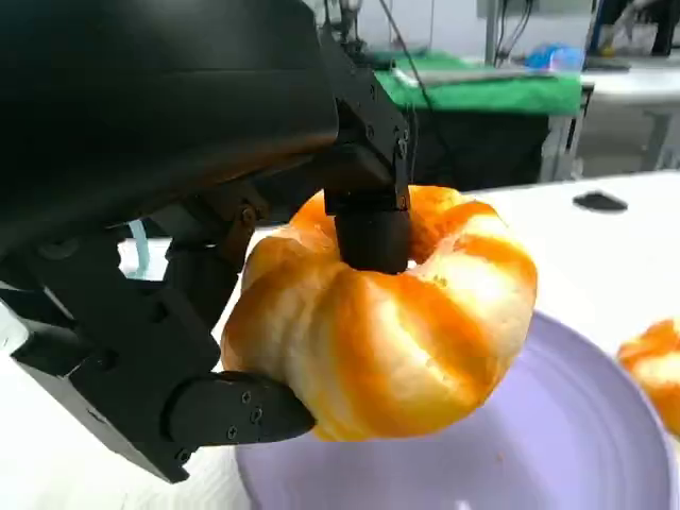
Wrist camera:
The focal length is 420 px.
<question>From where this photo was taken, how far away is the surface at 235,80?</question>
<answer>About 6.8cm.</answer>
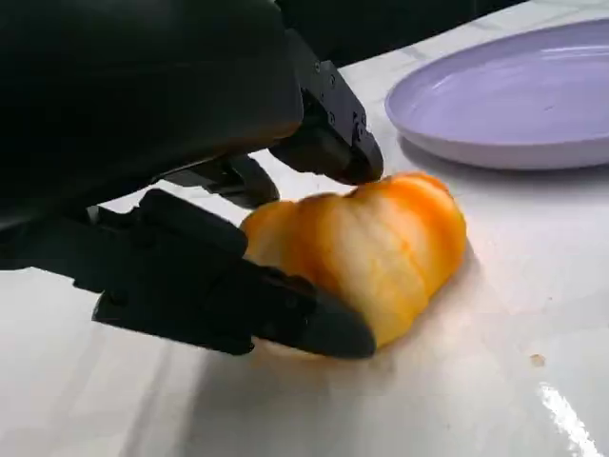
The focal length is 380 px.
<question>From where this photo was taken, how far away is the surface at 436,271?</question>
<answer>About 13.1cm.</answer>
